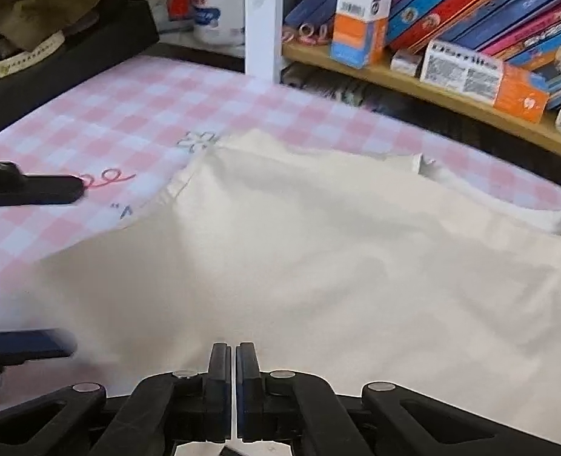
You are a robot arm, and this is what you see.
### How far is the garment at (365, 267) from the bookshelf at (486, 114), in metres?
About 0.256 metres, straight-line.

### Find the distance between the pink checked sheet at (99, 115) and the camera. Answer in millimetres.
Its depth is about 447 millimetres.

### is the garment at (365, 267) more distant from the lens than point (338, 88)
no

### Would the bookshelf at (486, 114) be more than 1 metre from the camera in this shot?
no

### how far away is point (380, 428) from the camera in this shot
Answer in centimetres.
Depth: 7.8 centimetres.

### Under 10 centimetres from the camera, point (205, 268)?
no

